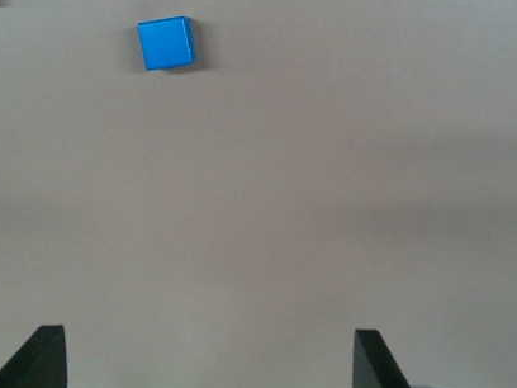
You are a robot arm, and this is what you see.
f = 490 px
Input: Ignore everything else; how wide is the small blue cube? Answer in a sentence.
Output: A gripper closing on the small blue cube needs an opening of about 5.6 cm.
